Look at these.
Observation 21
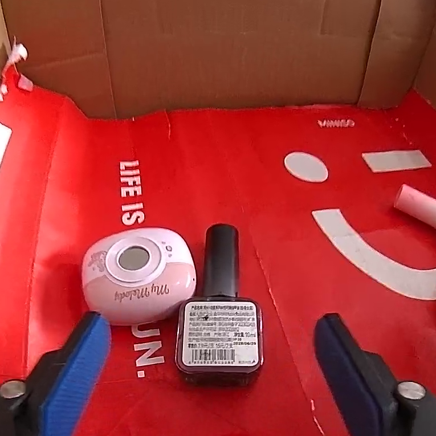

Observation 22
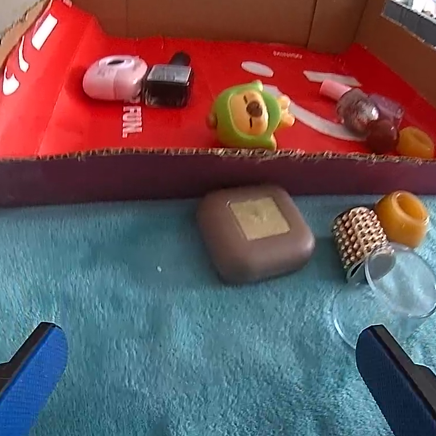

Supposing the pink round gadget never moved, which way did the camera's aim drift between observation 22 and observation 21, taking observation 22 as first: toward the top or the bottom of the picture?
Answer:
The top.
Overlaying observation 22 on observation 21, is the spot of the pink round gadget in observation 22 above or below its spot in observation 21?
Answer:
Above.
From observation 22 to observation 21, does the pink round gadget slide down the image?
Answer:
Yes.
